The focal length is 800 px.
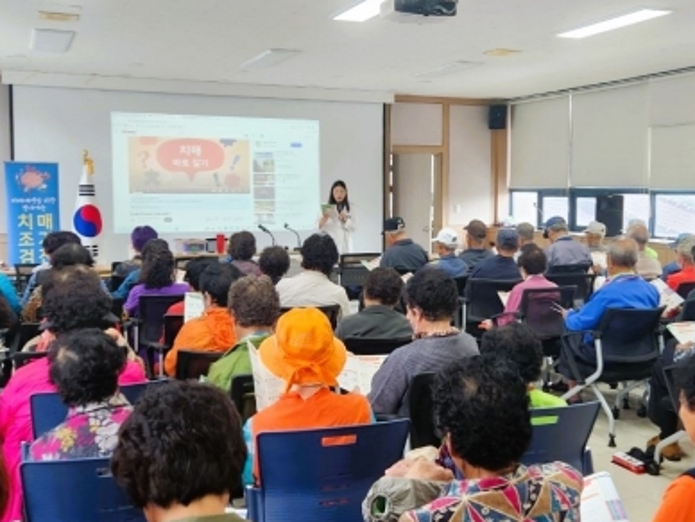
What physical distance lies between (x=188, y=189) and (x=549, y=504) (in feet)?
32.1

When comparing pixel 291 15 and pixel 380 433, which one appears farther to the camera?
pixel 291 15

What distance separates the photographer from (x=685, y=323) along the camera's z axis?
14.5ft

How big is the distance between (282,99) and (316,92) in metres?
0.51

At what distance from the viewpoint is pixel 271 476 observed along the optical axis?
2346 mm

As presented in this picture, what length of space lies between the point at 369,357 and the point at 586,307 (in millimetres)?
2129

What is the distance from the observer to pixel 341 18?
22.7ft

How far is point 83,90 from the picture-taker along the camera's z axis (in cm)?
1036

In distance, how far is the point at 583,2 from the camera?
6342 millimetres

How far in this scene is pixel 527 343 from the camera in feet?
8.67

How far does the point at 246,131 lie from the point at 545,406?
29.5 feet

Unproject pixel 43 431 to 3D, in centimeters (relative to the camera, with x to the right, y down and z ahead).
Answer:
(-102, 57, 270)

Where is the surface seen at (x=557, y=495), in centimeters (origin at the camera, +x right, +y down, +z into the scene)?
(44, 49, 166)

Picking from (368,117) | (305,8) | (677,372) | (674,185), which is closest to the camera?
(677,372)

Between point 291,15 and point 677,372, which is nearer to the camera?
point 677,372

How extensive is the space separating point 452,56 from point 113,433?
7345 mm

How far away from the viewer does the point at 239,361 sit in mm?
3245

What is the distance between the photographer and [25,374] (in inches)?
113

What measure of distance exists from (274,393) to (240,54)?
6.53 m

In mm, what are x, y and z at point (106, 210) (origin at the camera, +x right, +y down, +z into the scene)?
(-3193, -664, 10680)

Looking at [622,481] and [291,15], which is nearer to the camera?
[622,481]

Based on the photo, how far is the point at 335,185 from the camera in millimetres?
11567

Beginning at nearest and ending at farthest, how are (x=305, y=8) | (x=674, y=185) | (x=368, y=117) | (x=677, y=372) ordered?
(x=677, y=372)
(x=305, y=8)
(x=674, y=185)
(x=368, y=117)
